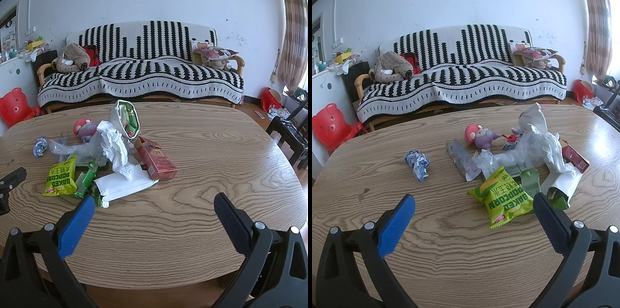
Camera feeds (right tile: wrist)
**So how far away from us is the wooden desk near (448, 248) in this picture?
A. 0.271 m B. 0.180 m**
B

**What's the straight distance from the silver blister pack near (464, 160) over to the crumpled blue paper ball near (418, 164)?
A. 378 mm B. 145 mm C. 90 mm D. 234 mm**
C

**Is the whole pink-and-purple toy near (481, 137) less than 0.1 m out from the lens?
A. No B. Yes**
A

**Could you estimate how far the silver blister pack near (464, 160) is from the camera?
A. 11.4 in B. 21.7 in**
A

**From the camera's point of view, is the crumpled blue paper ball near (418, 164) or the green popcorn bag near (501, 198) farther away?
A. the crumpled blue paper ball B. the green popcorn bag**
A

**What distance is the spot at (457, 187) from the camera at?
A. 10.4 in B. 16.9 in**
A

